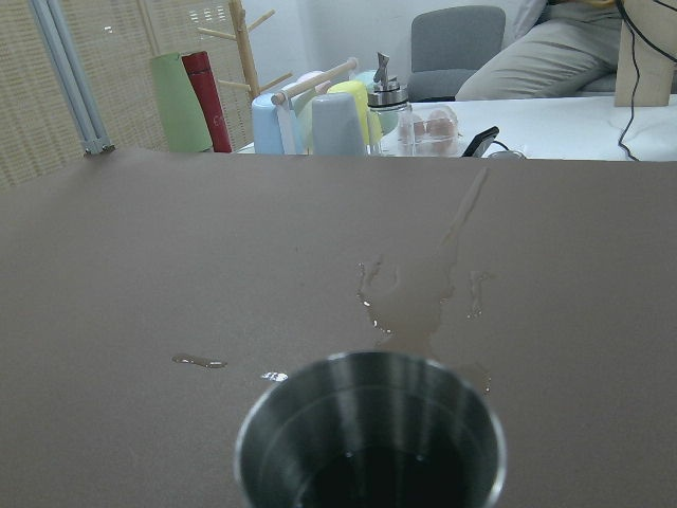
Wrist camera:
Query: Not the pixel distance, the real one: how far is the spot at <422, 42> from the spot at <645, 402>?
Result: 222.9 centimeters
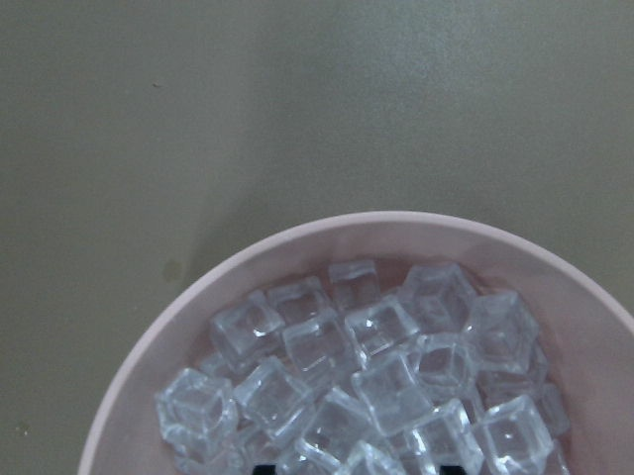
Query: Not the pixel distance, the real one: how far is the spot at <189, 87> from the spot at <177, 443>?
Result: 18.3 centimeters
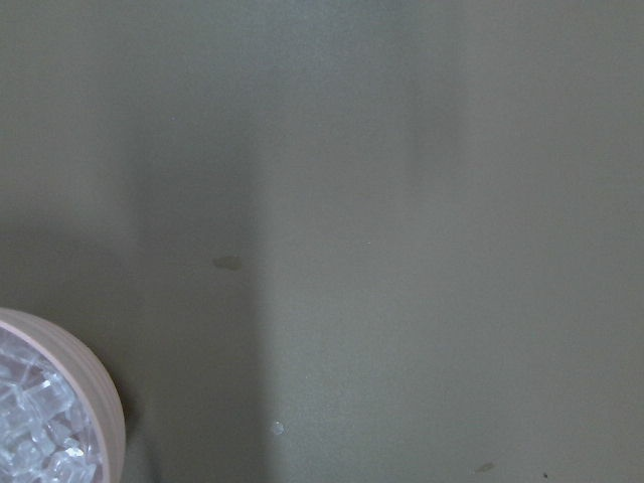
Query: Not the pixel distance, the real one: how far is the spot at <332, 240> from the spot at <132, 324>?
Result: 16.9 centimeters
